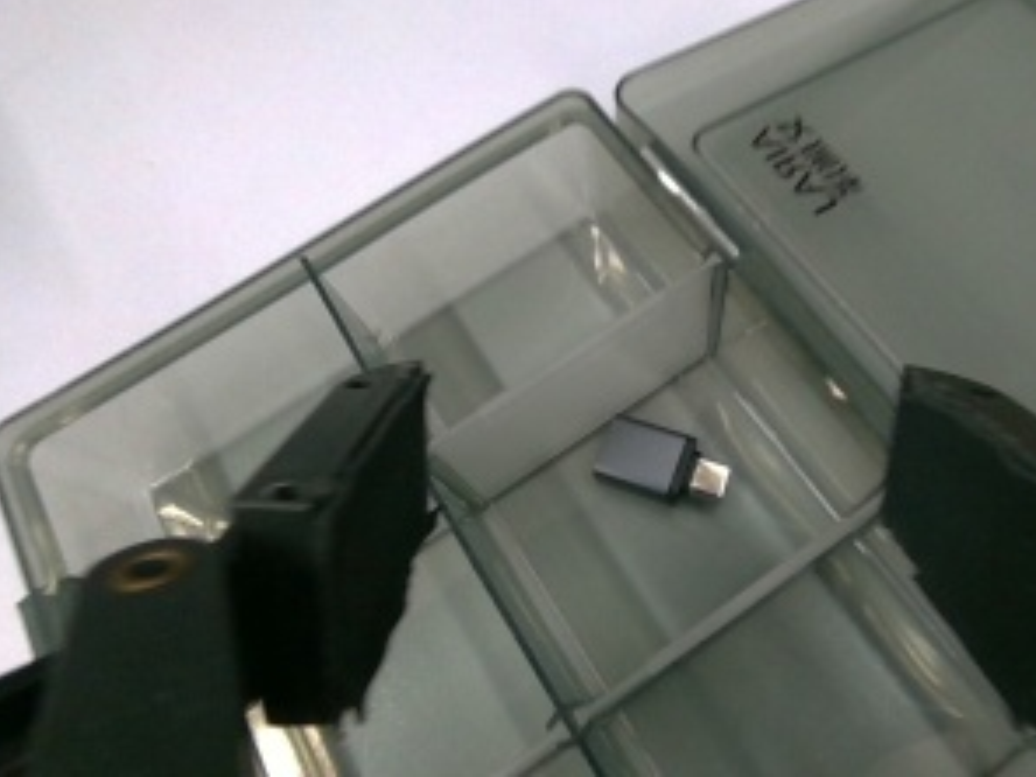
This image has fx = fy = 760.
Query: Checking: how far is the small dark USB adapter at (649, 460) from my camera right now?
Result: 15.7 centimetres
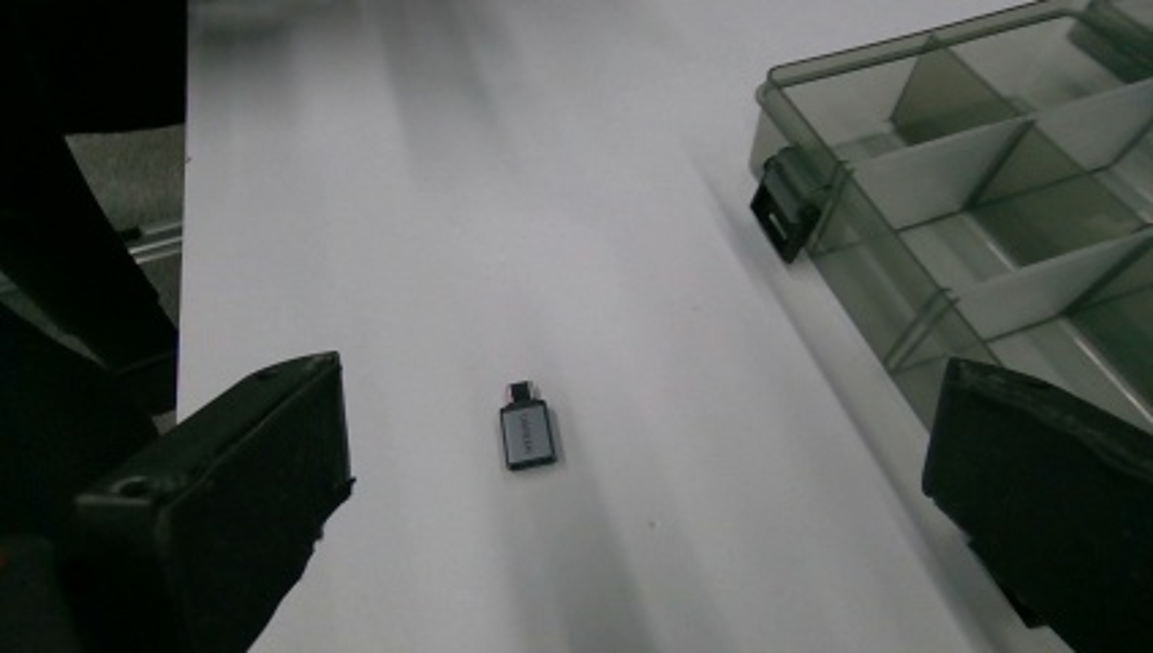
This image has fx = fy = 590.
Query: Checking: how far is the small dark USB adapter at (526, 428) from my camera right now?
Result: 17.4 centimetres
